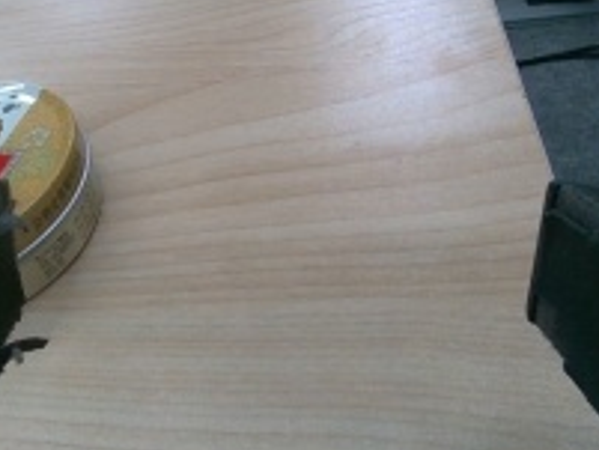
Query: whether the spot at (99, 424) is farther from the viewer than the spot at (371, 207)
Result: No.
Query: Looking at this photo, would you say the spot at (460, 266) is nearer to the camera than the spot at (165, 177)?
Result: Yes.
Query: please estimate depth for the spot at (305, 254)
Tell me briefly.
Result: 6.0in.
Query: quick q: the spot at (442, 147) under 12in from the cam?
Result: Yes.
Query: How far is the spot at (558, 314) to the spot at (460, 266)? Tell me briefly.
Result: Just about 2.2in.
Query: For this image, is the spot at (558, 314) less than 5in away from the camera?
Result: Yes.
